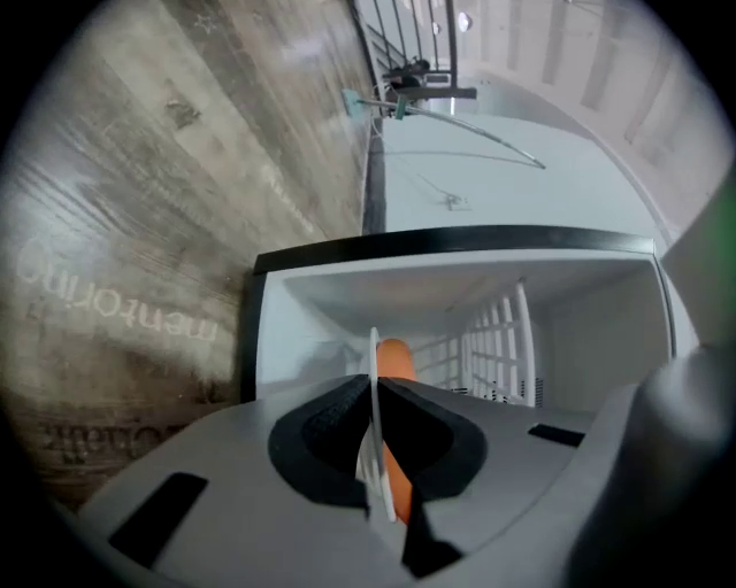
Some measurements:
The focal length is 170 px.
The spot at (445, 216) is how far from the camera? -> 55.5 cm
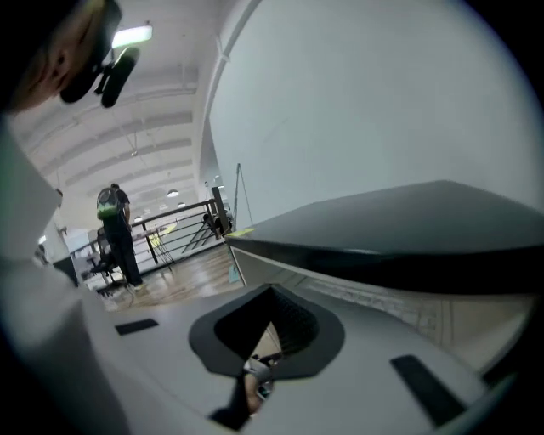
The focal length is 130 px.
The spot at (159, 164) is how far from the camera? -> 359.2 cm
